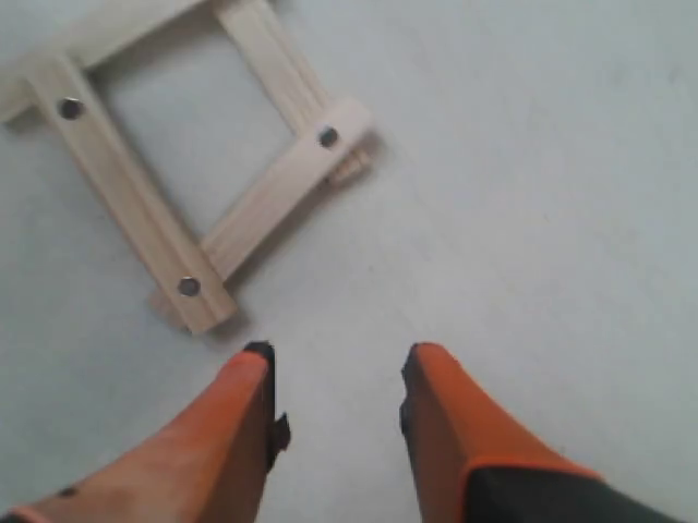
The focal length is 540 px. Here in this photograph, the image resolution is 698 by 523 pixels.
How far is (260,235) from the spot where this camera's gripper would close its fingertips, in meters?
0.098

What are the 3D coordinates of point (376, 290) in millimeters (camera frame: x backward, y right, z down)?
(-225, 12, 22)

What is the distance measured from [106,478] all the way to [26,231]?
0.166 meters

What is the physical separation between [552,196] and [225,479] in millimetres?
199

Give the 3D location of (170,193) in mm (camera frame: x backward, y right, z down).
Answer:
(-209, -68, -18)

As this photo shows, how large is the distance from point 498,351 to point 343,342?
0.069m

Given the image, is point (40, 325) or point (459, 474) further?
point (40, 325)

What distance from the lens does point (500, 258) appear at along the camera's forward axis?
0.232 meters

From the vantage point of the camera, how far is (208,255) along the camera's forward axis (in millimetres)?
204

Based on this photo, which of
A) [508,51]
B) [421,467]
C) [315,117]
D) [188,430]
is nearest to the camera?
[188,430]

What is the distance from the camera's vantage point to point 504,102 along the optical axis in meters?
0.227

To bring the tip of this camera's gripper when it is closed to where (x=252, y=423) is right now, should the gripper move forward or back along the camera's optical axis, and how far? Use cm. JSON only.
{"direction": "back", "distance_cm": 2.9}

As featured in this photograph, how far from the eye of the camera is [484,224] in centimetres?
23.0

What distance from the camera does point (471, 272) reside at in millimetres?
230

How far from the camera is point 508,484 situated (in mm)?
68

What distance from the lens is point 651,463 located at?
9.83 inches

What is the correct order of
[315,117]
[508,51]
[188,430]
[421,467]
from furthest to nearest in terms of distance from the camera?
[508,51], [315,117], [421,467], [188,430]

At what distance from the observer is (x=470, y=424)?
8.4cm

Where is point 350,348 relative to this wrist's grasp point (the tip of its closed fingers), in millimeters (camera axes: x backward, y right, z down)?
(-105, 2, 14)

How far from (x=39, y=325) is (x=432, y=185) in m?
0.163

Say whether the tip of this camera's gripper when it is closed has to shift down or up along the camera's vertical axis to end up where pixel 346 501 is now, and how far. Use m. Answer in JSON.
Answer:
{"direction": "down", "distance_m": 0.080}

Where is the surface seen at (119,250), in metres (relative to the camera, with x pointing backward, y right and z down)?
(-0.208, -0.088, 0.004)

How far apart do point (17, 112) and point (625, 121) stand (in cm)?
24.1

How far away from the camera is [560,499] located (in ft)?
0.211

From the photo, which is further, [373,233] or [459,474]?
[373,233]

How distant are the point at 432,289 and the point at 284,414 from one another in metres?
0.081

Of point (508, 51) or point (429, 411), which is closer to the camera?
point (429, 411)
